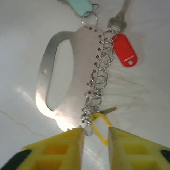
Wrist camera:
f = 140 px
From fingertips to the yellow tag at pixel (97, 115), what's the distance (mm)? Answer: 101
